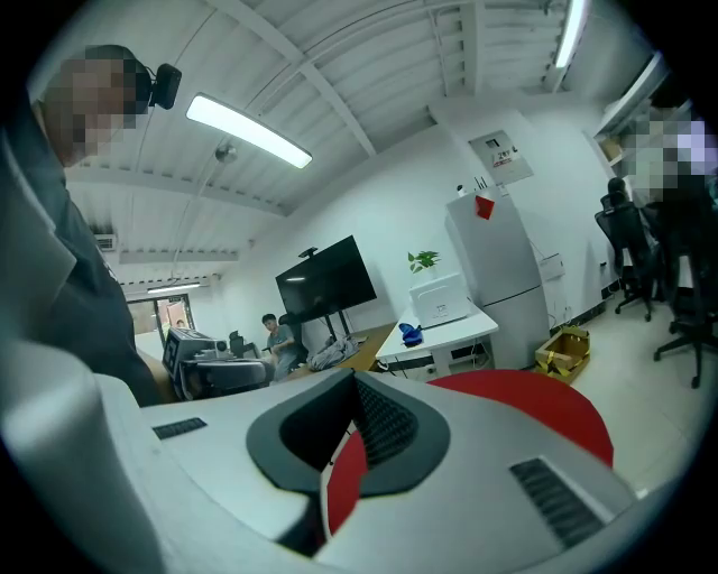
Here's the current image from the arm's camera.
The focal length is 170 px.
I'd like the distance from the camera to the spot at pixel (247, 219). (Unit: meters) 2.5 m
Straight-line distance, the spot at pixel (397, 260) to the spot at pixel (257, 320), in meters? 3.0 m
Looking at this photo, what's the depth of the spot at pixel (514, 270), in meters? 1.0 m
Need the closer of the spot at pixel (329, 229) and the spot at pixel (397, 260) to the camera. the spot at pixel (397, 260)
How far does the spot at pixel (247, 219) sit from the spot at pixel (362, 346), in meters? 2.8 m
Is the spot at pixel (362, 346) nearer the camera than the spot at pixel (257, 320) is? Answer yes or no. yes
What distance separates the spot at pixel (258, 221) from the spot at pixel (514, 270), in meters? 3.5 m
